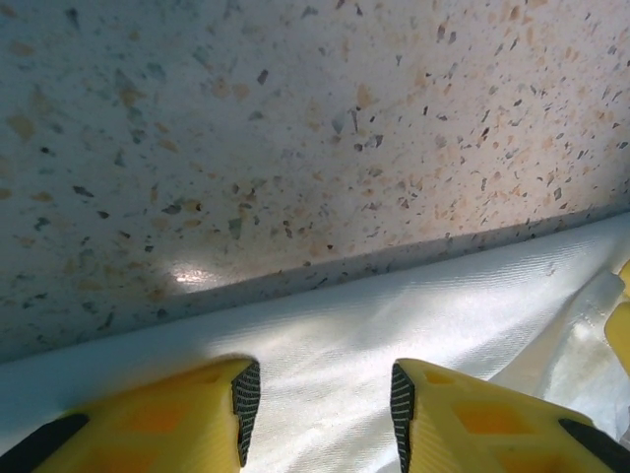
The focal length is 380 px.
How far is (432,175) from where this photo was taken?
0.290 ft

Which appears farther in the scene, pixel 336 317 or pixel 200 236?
pixel 336 317

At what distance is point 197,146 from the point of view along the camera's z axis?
62 mm

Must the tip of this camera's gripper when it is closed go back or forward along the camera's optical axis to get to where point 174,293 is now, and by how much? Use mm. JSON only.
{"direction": "back", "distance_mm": 20}

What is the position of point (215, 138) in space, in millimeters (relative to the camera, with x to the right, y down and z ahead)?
(-16, -16, 62)

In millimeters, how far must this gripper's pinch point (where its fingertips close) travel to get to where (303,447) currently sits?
38

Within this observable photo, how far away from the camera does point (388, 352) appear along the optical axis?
0.355 feet

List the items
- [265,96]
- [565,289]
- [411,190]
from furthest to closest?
[565,289] → [411,190] → [265,96]

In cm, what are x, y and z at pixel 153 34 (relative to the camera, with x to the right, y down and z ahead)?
(-2.2, -2.8, 5.2)

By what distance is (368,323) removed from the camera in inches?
3.90

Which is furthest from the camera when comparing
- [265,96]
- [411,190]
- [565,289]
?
[565,289]

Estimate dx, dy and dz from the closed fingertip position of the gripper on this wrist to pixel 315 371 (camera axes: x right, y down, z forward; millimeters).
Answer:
(-1, 1, 6)

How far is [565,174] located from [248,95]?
9.9cm

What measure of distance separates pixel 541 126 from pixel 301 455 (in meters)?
0.12

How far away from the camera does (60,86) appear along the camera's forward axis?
50 millimetres

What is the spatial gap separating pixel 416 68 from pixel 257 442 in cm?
10.1

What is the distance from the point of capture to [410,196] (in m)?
0.09

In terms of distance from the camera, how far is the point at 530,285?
0.412ft

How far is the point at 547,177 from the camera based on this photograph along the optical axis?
0.11 meters

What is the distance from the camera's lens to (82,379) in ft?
0.23

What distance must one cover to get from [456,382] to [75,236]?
0.241 feet

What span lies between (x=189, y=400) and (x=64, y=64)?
5.7 cm

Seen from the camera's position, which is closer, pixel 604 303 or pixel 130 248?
pixel 130 248

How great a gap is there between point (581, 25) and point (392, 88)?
52 millimetres

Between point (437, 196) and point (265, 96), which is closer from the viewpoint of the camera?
point (265, 96)

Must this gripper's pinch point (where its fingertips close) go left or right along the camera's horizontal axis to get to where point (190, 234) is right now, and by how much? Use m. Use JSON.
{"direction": "left", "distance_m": 0.024}

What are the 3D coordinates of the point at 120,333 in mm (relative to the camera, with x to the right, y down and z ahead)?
(-37, 19, 72)
